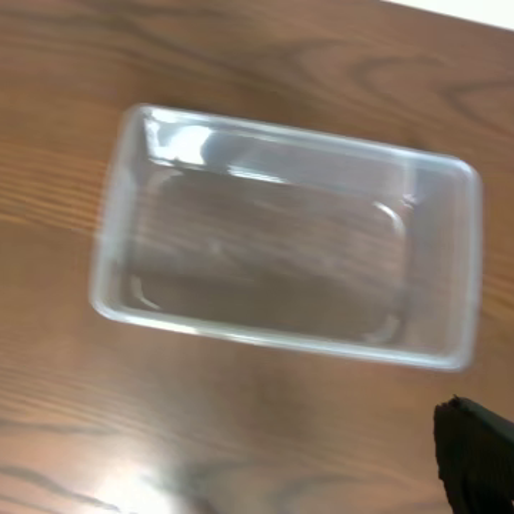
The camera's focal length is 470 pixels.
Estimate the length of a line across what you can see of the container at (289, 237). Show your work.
True span ≈ 32.4 cm
Edges: (103, 208), (480, 269)
Span in pixels = √((480 − 103)² + (269 − 208)²) = 382 px
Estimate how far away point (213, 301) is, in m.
0.477
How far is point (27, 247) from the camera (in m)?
0.473
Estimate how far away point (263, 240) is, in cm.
49.2
